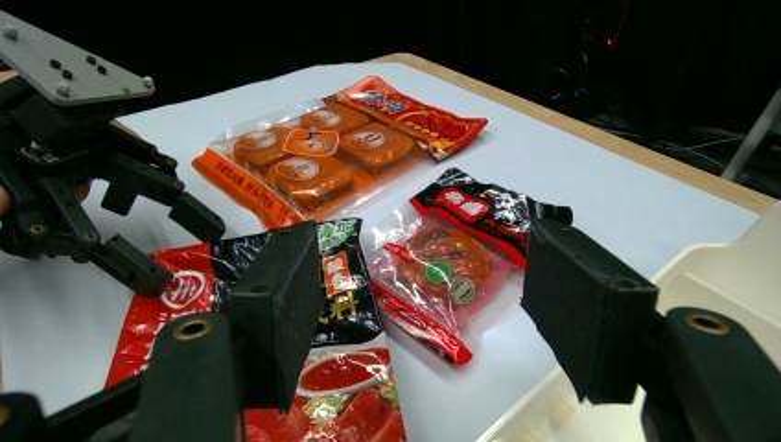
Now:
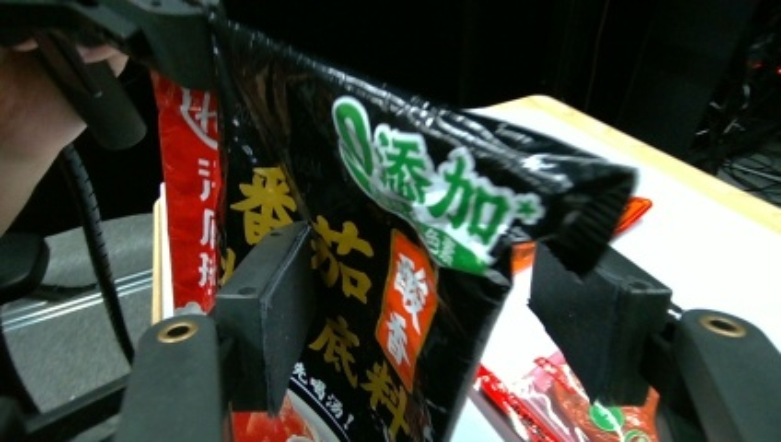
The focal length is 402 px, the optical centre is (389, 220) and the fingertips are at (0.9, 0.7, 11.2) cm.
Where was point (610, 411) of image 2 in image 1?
[440, 268]
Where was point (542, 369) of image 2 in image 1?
[389, 251]
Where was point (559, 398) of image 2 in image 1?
[402, 269]
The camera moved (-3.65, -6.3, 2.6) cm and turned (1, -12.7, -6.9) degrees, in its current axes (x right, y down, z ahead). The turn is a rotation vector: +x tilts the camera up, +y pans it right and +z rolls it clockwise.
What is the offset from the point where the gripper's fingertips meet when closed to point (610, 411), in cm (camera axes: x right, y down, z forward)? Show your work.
Match in image 1: (440, 268)
Lens distortion: small
Corrected for the turn = (440, 268) rotated by (-1, 12.7, 6.9) degrees = (528, 290)
Disparity in y = 290 − 411 = -121 px
Pixels from centre = 290 − 220 = 70 px
Depth = (focal length × move down − pixels from centre × move ahead) ÷ disparity = (402 × (-6.3) − 70 × 2.6) ÷ (-121) = (-2532.6 − 182) ÷ (-121) = -2714.6 ÷ (-121) = 22.4 cm
Right of the camera ≈ 12.5 cm
Down from the camera ≈ 10.8 cm
Offset = (right, down, depth) − fingertips = (12.5, 10.8, 22.4) − (0.9, 0.7, 11.2) = (11.6, 10.1, 11.2) cm
Is that point where the fingertips would close? no
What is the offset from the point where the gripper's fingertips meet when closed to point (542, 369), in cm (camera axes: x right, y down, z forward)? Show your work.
Match in image 1: (389, 251)
Lens distortion: small
Corrected for the turn = (389, 251) rotated by (-1, 12.7, 6.9) degrees = (475, 264)
Disparity in y = 264 − 369 = -105 px
Pixels from centre = 264 − 220 = 44 px
Depth = (focal length × move down − pixels from centre × move ahead) ÷ disparity = (402 × (-6.3) − 44 × 2.6) ÷ (-105) = (-2532.6 − 114.4) ÷ (-105) = -2647 ÷ (-105) = 25.2 cm
Right of the camera = (x − centre x) × depth ÷ focal length = (542 − 389) × 25.2 ÷ 402 = 9.6 cm
Down from the camera = (y − centre y) × depth ÷ focal length = (369 − 220) × 25.2 ÷ 402 = 9.3 cm
Offset = (right, down, depth) − fingertips = (9.6, 9.3, 25.2) − (0.9, 0.7, 11.2) = (8.7, 8.6, 14.0) cm
Is that point where the fingertips would close? no
